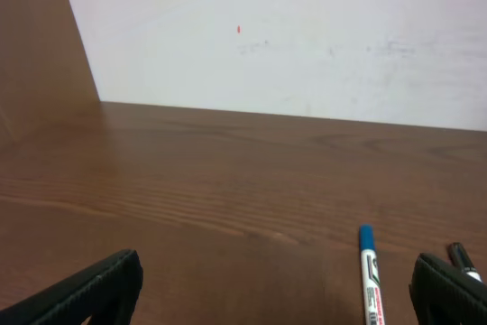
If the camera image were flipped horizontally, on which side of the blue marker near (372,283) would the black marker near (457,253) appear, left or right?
Left.

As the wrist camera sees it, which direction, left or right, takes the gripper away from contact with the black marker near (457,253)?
Left.

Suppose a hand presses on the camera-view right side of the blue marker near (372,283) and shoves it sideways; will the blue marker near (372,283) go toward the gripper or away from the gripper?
Toward the gripper.

